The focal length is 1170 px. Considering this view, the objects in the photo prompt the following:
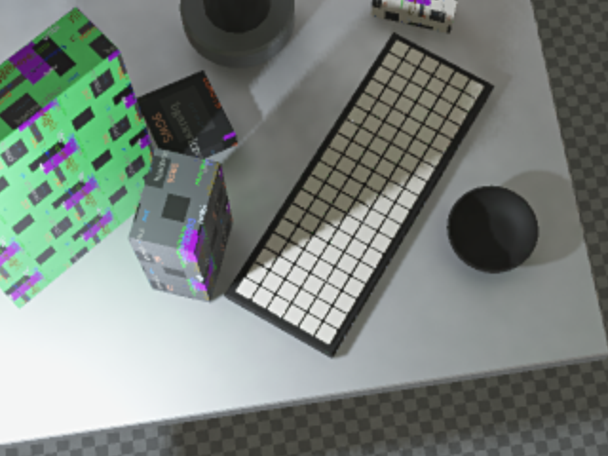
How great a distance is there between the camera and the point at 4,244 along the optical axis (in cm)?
109.8

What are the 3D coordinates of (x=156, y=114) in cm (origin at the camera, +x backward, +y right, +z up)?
(-127.7, -15.7, 12.1)

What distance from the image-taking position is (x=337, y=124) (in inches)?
50.65

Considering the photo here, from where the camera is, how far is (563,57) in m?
2.233

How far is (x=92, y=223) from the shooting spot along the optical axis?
3.961 ft

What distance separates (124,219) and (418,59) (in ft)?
1.206

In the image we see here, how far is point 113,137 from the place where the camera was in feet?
3.599

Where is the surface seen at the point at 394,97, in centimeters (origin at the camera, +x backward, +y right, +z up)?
(-129.3, 9.9, 14.3)

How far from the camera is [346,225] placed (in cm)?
124.5

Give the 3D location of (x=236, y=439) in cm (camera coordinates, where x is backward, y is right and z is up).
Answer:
(-200.2, -11.4, -36.0)

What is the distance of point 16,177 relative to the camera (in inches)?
40.12

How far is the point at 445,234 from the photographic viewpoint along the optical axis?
4.127 feet

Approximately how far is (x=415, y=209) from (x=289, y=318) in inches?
7.05

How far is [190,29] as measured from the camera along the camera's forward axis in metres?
1.303
